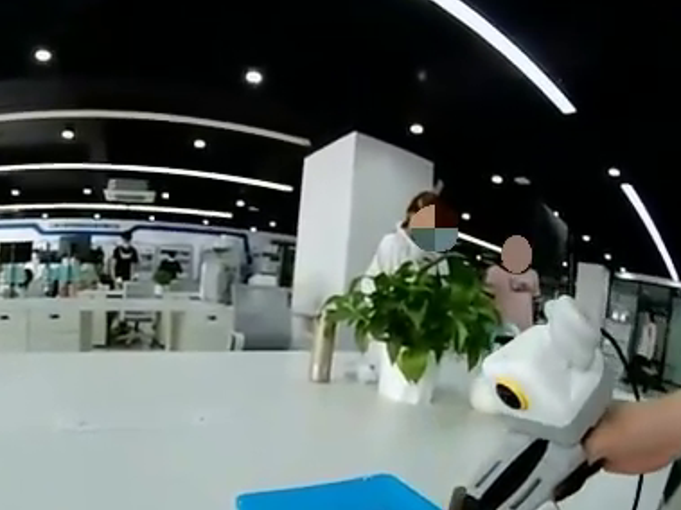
- 3D dist the spot at pixel column 347, row 426 to the spot at pixel column 466, row 426 (millimeters): 250
- the spot at pixel column 4, row 304 distance from lens (millimeters): 1760
- depth reading for the spot at pixel column 466, row 426 (millimeters): 666
- true distance the spot at pixel column 53, row 282 to the spot at pixel column 469, row 79 (millimeters): 5072
